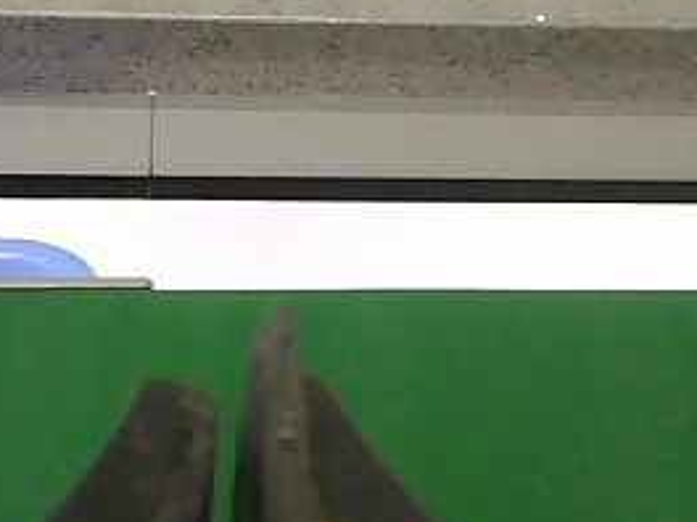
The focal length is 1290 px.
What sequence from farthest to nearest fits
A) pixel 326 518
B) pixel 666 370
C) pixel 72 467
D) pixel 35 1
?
pixel 35 1, pixel 666 370, pixel 72 467, pixel 326 518

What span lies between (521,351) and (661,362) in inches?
1.69

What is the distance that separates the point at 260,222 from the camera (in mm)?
605

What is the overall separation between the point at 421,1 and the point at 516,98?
0.064 metres

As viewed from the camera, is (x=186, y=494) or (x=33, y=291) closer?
(x=186, y=494)

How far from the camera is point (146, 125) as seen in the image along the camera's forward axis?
59.9 cm

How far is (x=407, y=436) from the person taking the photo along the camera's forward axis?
375 mm

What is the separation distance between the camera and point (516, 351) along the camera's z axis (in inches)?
16.29

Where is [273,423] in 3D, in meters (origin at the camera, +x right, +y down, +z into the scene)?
(-0.006, 0.013, 0.105)

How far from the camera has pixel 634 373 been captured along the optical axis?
1.343 feet

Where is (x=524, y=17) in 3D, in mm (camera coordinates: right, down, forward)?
(81, -112, 598)

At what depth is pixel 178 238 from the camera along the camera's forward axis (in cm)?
58.9

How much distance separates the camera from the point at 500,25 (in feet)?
1.931

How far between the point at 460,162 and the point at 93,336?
0.881 feet

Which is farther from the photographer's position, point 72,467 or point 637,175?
point 637,175

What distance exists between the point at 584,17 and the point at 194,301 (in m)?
0.273

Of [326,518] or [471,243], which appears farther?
[471,243]

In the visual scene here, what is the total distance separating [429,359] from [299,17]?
0.223 m

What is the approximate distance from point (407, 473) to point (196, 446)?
0.866 feet

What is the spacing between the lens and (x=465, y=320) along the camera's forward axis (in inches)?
16.79

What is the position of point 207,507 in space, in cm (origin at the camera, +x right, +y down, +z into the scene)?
(-1.1, 1.9, 10.1)

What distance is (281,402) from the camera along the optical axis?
109mm

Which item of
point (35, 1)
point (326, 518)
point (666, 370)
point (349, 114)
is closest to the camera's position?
point (326, 518)
